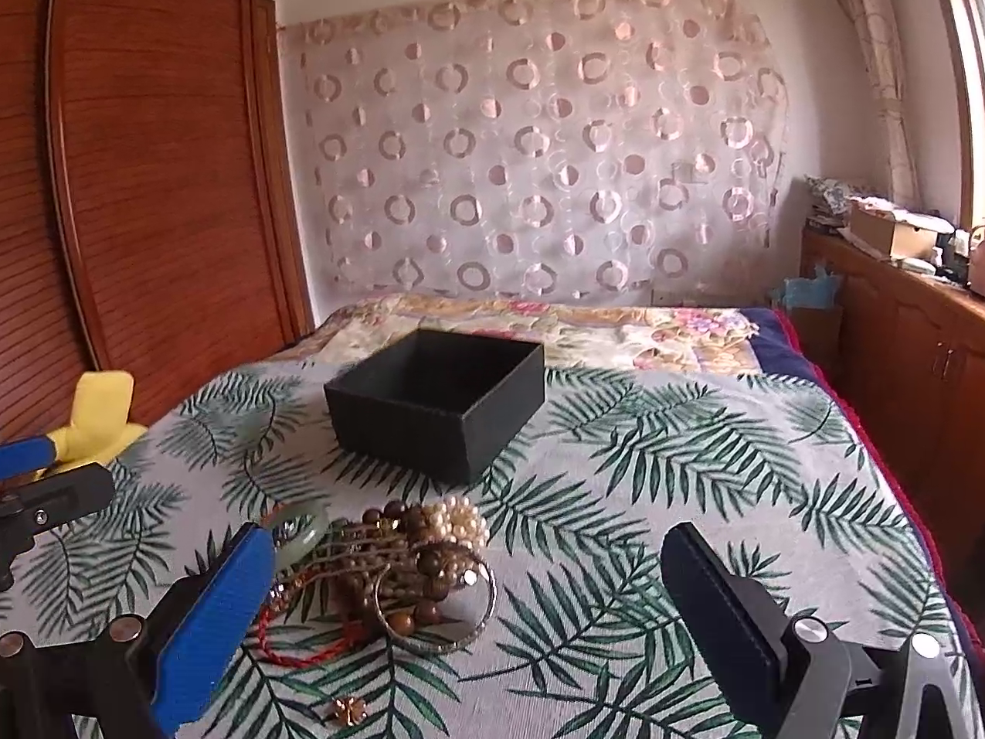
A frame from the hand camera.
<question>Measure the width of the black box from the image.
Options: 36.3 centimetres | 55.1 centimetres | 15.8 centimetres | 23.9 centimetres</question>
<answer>15.8 centimetres</answer>
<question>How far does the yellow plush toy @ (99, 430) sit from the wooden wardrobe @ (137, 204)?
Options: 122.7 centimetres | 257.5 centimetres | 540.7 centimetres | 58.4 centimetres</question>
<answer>58.4 centimetres</answer>
